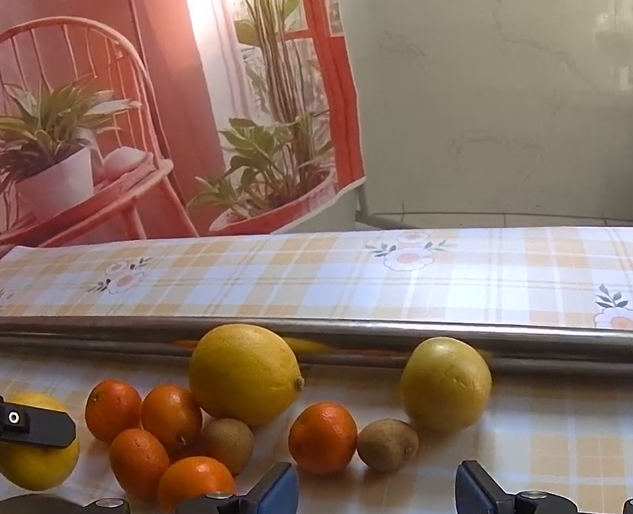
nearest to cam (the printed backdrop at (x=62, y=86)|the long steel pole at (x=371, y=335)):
the long steel pole
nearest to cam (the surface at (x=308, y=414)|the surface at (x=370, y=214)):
the surface at (x=308, y=414)
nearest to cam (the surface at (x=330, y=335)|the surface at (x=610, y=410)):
the surface at (x=610, y=410)
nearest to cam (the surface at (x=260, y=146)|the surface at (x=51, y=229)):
the surface at (x=51, y=229)
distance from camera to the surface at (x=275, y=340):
26.4 centimetres
